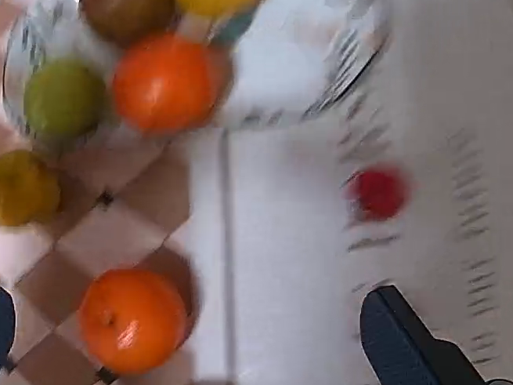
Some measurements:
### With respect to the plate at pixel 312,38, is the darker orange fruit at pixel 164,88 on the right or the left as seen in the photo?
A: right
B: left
B: left

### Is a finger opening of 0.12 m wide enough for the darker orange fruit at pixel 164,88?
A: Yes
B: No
A: Yes

